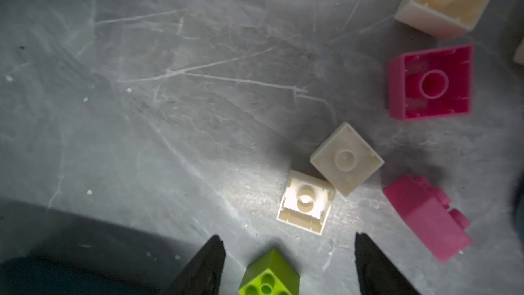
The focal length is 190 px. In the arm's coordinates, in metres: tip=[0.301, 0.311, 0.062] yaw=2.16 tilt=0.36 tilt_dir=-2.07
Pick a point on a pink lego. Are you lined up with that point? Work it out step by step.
Pink lego: at (421, 202)
Spot straight below the gripper: (293, 204)
Offset right in the image: about 0.069 m
Offset up in the image: about 0.014 m
Image right, in the arm's axes = (cos(yaw), sin(yaw)) = (cos(2.16), sin(2.16)) = (-0.556, 0.831)
Image up, in the arm's axes = (-sin(yaw), cos(yaw)) = (-0.831, -0.556)
Move = offset right * image right + offset up * image up = 0.069 * (-0.556, 0.831) + 0.014 * (-0.831, -0.556) = (-0.050, 0.050) m
Goal = tip + move = (0.301, 0.311) + (-0.050, 0.050) = (0.251, 0.361) m
Length of the move = sqrt((-0.050)^2 + 0.050^2) = 0.071 m
Lined up (within 0.02 m)? 0.071 >= 0.02, so no
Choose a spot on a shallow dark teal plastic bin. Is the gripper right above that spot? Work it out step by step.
Shallow dark teal plastic bin: at (68, 293)
Spot straight below the gripper: (293, 204)
Offset right in the image: about -0.180 m
Offset up in the image: about -0.079 m
Image right, in the arm's axes = (cos(yaw), sin(yaw)) = (cos(2.16), sin(2.16)) = (-0.556, 0.831)
Image up, in the arm's axes = (-sin(yaw), cos(yaw)) = (-0.831, -0.556)
Move = offset right * image right + offset up * image up = -0.180 * (-0.556, 0.831) + (-0.079) * (-0.831, -0.556) = (0.166, -0.106) m
Goal = tip + move = (0.301, 0.311) + (0.166, -0.106) = (0.467, 0.205) m
Length of the move = sqrt(0.166^2 + (-0.106)^2) = 0.197 m
Lined up (within 0.02 m)? 0.197 >= 0.02, so no
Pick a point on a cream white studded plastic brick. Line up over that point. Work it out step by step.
Cream white studded plastic brick: at (346, 160)
Spot straight below the gripper: (293, 204)
Offset right in the image: about 0.033 m
Offset up in the image: about 0.030 m
Image right, in the arm's axes = (cos(yaw), sin(yaw)) = (cos(2.16), sin(2.16)) = (-0.556, 0.831)
Image up, in the arm's axes = (-sin(yaw), cos(yaw)) = (-0.831, -0.556)
Move = offset right * image right + offset up * image up = 0.033 * (-0.556, 0.831) + 0.030 * (-0.831, -0.556) = (-0.043, 0.011) m
Goal = tip + move = (0.301, 0.311) + (-0.043, 0.011) = (0.258, 0.322) m
Length of the move = sqrt((-0.043)^2 + 0.011^2) = 0.044 m
Already lined up (within 0.02 m)? 0.044 >= 0.02, so no
